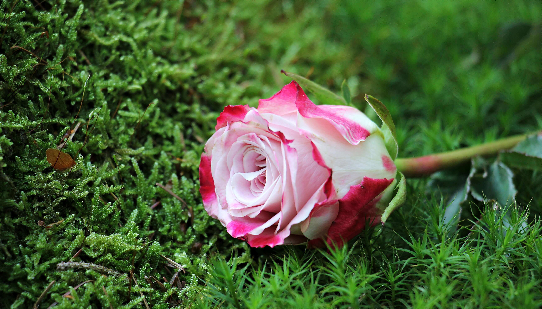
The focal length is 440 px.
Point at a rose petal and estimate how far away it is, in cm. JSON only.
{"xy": [346, 154], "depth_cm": 13.2}
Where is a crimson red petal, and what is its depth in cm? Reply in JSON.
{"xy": [355, 211], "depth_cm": 13.0}
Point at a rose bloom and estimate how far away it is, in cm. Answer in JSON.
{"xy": [295, 171], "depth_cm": 12.1}
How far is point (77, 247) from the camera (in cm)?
13.8
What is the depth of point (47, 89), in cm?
15.0
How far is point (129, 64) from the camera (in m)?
0.18
